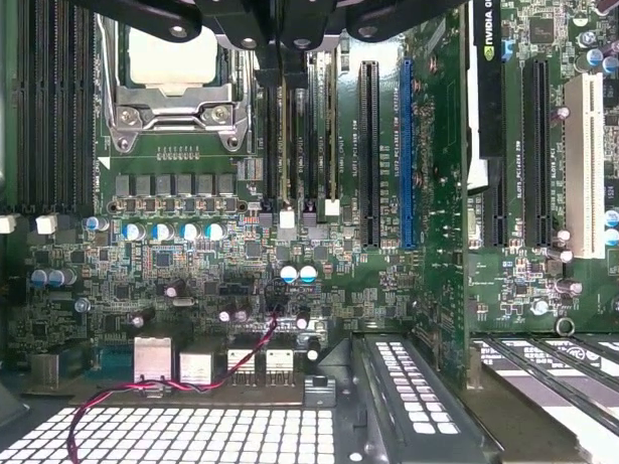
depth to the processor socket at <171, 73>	19.2 centimeters
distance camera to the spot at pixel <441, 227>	14.6 centimeters
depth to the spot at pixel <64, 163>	19.8 centimeters
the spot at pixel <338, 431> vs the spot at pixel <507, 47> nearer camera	the spot at pixel <338, 431>
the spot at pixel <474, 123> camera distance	12.8 centimeters
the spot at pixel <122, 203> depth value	20.1 centimeters
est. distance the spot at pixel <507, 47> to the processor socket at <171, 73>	16.6 centimeters
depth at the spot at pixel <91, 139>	20.1 centimeters
